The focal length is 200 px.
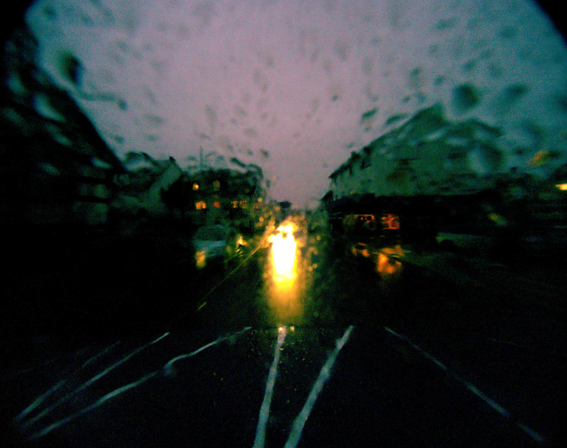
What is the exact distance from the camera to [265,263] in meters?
8.59

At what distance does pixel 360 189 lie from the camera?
2486 centimetres

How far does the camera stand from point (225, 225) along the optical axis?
3314 cm

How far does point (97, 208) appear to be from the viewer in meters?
7.37

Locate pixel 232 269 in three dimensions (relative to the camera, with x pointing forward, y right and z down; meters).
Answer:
(7.47, -1.96, 1.62)

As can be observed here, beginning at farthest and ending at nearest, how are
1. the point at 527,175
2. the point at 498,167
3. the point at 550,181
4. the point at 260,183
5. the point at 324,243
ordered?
the point at 550,181
the point at 527,175
the point at 260,183
the point at 498,167
the point at 324,243

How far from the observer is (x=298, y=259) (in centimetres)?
899

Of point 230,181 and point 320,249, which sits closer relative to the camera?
point 320,249

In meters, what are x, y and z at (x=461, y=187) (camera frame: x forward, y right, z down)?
(19.46, 17.25, -3.74)

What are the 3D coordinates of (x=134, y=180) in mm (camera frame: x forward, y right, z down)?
(31768, -23961, -7303)

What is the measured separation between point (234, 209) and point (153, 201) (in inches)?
504

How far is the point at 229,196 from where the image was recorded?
32.8m

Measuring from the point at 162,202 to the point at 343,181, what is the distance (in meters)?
30.1

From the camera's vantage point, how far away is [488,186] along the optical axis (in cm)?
1903

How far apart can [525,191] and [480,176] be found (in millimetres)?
33462

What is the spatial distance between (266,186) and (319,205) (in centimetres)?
2590

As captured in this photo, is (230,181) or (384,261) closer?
(384,261)

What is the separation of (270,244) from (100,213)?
1079 centimetres

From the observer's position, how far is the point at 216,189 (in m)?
33.9

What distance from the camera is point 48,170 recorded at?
5.95 meters

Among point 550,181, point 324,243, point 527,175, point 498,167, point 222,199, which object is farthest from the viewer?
point 550,181

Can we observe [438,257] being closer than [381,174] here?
Yes

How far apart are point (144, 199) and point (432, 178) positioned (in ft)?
127
